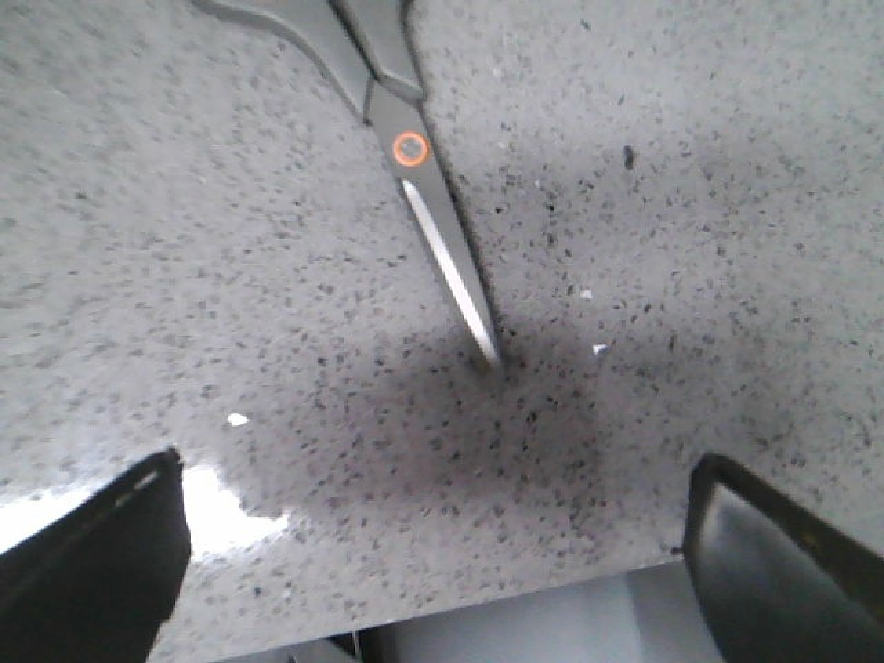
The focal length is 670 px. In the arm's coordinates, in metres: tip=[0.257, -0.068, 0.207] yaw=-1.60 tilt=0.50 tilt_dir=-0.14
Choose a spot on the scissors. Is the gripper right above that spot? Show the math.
Scissors: at (416, 181)
Spot straight below the gripper: (431, 462)
Error right in the image ≈ -0.003 m
Error up in the image ≈ 0.086 m
Image right, in the arm's axes = (cos(yaw), sin(yaw)) = (cos(-1.60), sin(-1.60)) = (-0.029, -1.000)
Image up, in the arm's axes = (-sin(yaw), cos(yaw)) = (1.000, -0.029)
Move = error right * image right + error up * image up = -0.003 * (-0.029, -1.000) + 0.086 * (1.000, -0.029) = (0.086, 0.001) m
Target = tip + move = (0.257, -0.068) + (0.086, 0.001) = (0.343, -0.067) m
Distance to move = sqrt(0.086^2 + 0.001^2) = 0.086 m
Lined up (within 0.02 m)? 0.086 >= 0.02, so no
